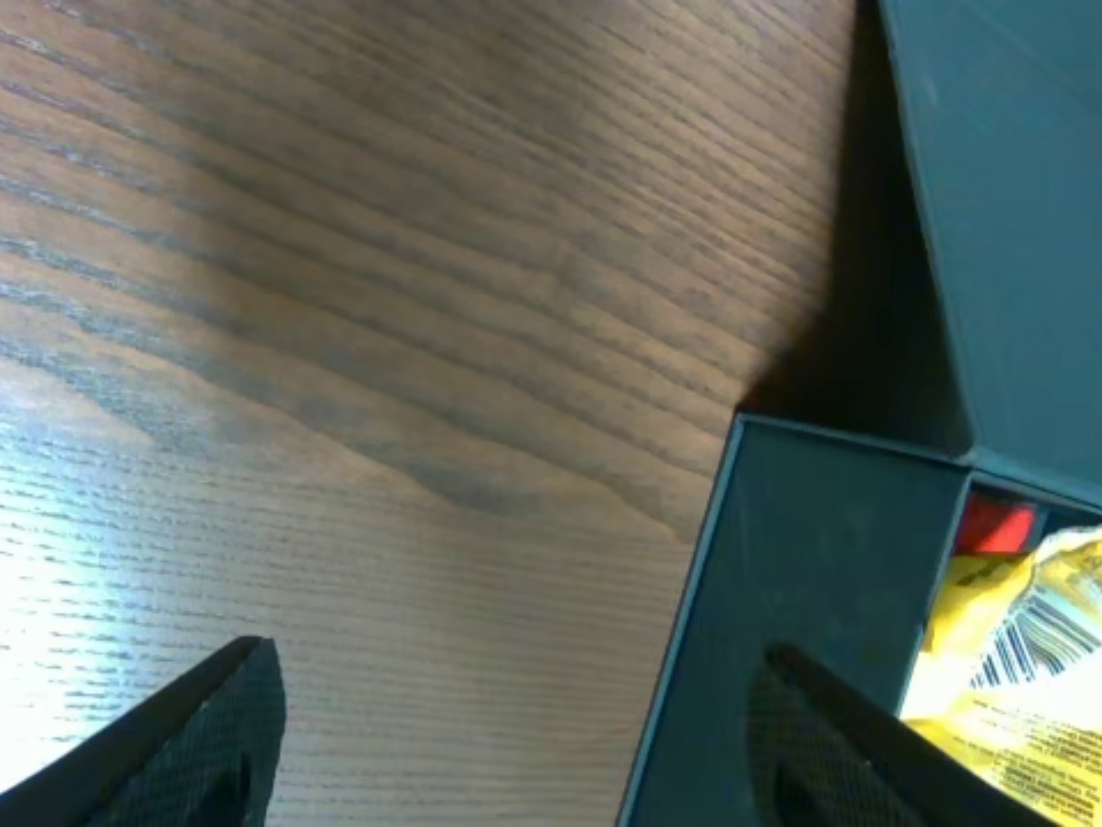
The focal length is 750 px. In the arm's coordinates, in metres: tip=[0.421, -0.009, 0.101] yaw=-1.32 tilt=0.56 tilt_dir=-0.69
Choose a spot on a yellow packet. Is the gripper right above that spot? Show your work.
Yellow packet: pixel (1031, 704)
Spot straight below the gripper: (310, 487)
Error right in the image ≈ 0.183 m
Error up in the image ≈ -0.063 m
Image right, in the arm's axes = (cos(yaw), sin(yaw)) = (cos(-1.32), sin(-1.32)) = (0.248, -0.969)
Image up, in the arm's axes = (-sin(yaw), cos(yaw)) = (0.969, 0.248)
Move = error right · image right + error up · image up = 0.183 · (0.248, -0.969) + (-0.063) · (0.969, 0.248) = (-0.016, -0.193) m
Goal = tip + move = (0.421, -0.009) + (-0.016, -0.193) = (0.405, -0.202) m
Distance to move = √((-0.016)² + (-0.193)²) = 0.194 m
Lined up (within 0.02 m)? 0.194 ≥ 0.02, so no
